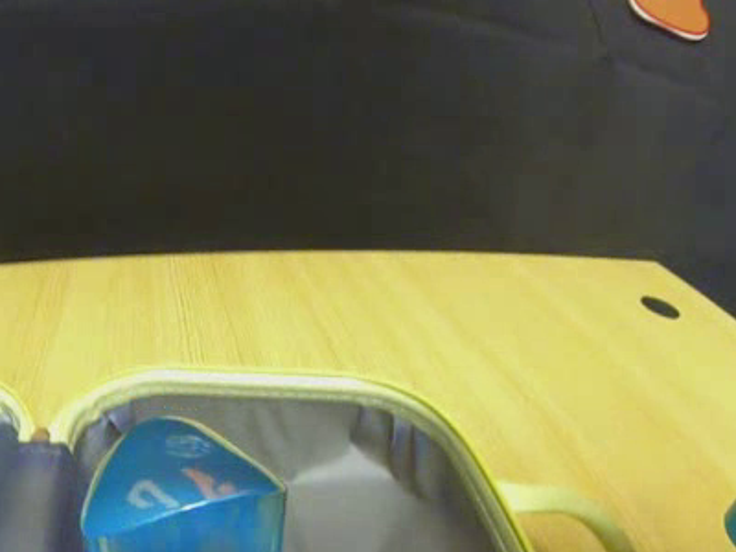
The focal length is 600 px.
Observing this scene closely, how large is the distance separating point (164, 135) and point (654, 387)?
0.537m

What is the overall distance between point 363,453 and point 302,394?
2.29 inches

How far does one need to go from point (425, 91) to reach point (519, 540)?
1.633 ft

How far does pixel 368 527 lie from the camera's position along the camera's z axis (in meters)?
0.304

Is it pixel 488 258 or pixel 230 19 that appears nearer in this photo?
pixel 230 19

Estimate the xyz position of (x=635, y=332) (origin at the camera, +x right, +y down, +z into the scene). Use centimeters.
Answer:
(31.2, 5.6, 62.9)

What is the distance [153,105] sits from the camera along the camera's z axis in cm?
50.2

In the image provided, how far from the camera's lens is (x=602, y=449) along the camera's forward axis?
420mm

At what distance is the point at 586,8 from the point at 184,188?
21.11 inches

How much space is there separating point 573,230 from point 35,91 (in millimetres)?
675

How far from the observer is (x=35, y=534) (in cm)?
19.3

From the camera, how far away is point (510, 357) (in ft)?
1.734

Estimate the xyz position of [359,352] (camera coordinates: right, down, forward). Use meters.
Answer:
(-0.006, 0.072, 0.496)

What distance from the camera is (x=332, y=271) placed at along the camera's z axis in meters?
0.639

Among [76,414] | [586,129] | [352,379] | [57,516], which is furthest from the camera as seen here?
[586,129]

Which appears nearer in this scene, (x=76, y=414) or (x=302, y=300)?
(x=76, y=414)

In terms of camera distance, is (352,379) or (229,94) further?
(229,94)

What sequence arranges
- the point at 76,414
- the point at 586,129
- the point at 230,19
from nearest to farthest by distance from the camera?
the point at 76,414 → the point at 230,19 → the point at 586,129

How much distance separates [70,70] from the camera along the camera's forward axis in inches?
17.75

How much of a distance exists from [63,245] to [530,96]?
1.814 ft

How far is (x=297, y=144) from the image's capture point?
0.580 metres

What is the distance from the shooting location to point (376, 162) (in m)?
0.625

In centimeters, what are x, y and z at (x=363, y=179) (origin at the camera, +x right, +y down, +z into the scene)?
(-0.1, -11.8, 63.2)
